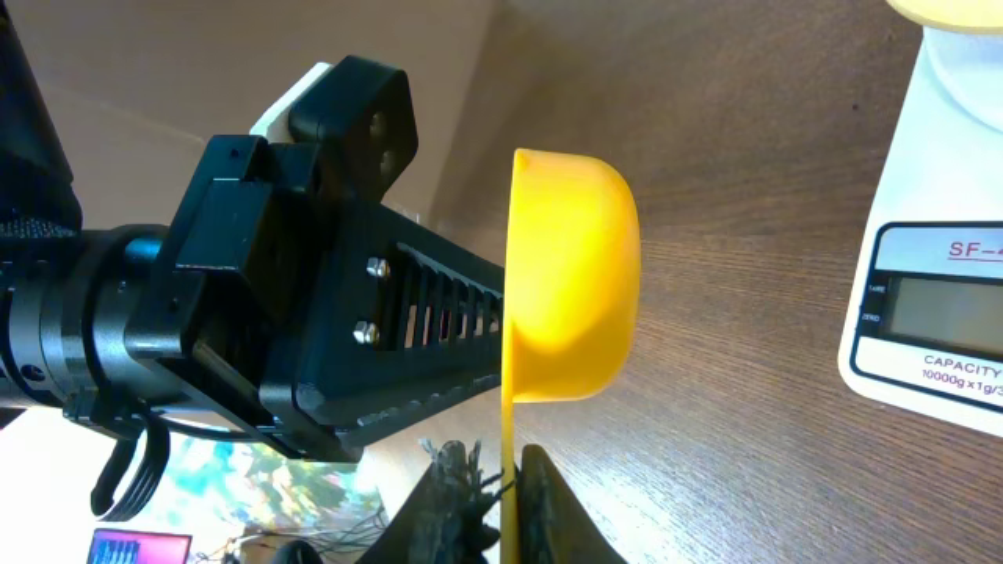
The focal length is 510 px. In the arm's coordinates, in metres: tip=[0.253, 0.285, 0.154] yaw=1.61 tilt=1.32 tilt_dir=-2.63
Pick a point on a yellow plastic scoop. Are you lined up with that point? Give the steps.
Yellow plastic scoop: at (572, 256)
Spot straight below the gripper: (954, 541)
Error right in the picture ≈ 0.019 m, after correcting for the viewing angle (in raw pixels, the point is left of the landing spot)
Error up in the picture ≈ 0.040 m
Picture right, in the arm's axes = (cos(yaw), sin(yaw)) = (cos(1.61), sin(1.61)) = (-0.039, 0.999)
Picture up, in the arm's axes = (-sin(yaw), cos(yaw)) = (-0.999, -0.039)
Move = error right × picture right + error up × picture up = 0.019 × (-0.039, 0.999) + 0.040 × (-0.999, -0.039) = (-0.041, 0.017) m
New position = tip + move = (0.253, 0.285) + (-0.041, 0.017) = (0.212, 0.302) m
Distance to move = √((-0.041)² + 0.017²) = 0.044 m
Lined up (within 0.02 m)? 0.044 ≥ 0.02, so no
